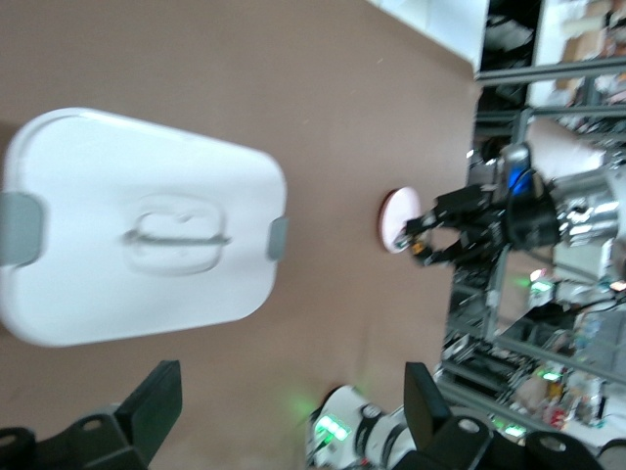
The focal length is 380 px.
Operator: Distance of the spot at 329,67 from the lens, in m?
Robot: 0.775 meters
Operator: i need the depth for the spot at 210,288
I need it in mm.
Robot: 492 millimeters
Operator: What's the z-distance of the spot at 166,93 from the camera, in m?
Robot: 0.552 meters
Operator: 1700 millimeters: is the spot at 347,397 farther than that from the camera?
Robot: No
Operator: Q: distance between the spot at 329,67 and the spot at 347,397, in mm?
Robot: 796 millimeters
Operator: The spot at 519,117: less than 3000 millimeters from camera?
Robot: Yes
